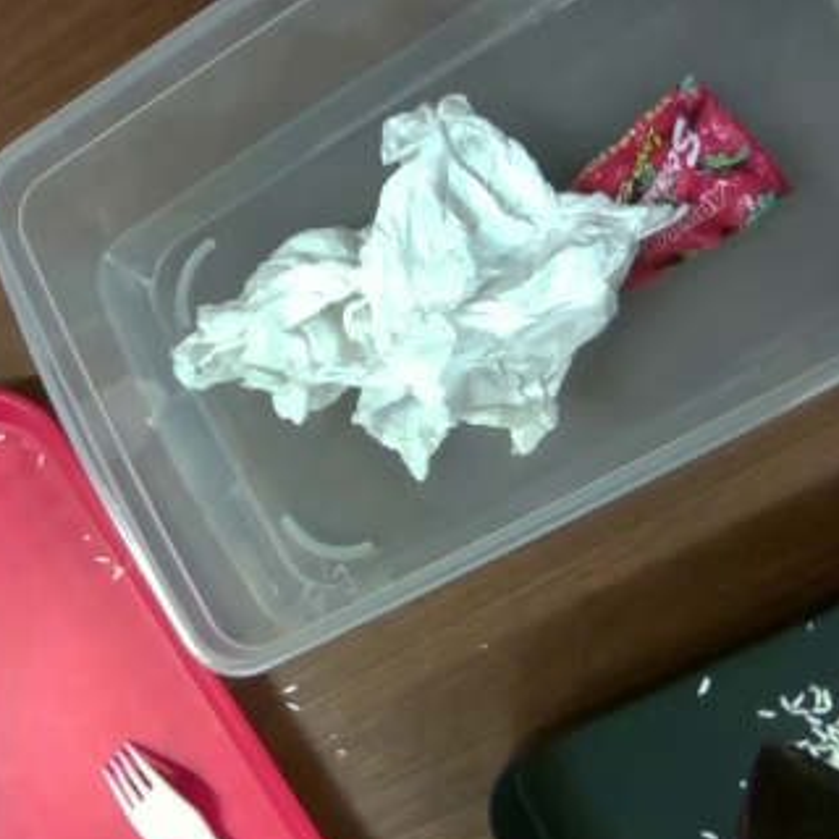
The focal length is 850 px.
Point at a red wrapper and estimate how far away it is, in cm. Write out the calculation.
Location: (688, 158)
Opposite edges: (628, 135), (717, 241)
Size in the image = √((717 - 628)² + (241 - 135)²) = 138 px
True size ≈ 5.1 cm
Depth = focal length × true size / size in the image = 850 × 5.1 / 138 = 31.4 cm
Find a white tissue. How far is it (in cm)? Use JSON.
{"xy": [436, 308], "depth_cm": 30.4}
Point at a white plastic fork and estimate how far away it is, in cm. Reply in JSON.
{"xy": [163, 814], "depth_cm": 35.6}
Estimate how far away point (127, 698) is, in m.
0.365
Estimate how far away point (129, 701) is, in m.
0.364
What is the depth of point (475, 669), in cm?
33.8
